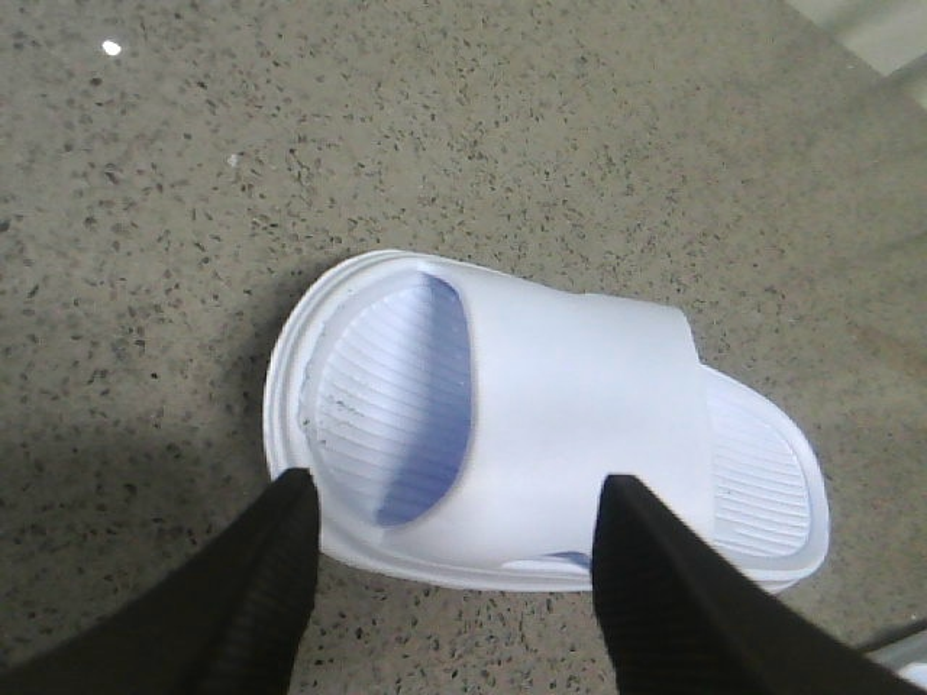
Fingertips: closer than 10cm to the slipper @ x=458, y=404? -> Yes
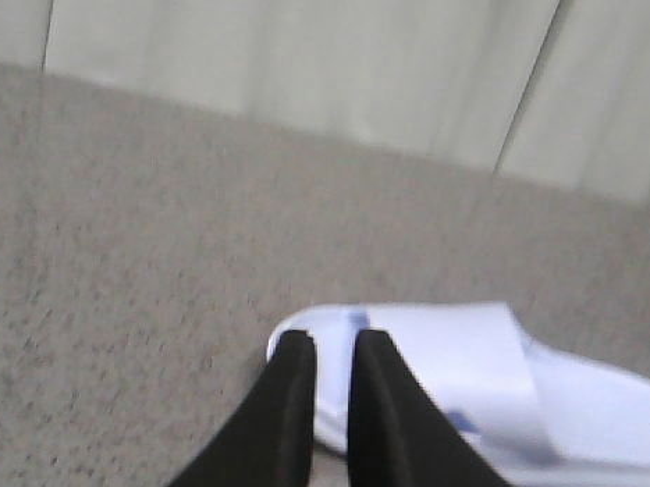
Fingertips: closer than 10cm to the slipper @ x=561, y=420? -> No
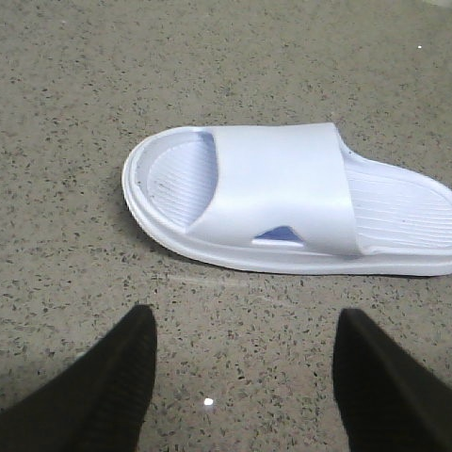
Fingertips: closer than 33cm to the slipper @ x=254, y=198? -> Yes
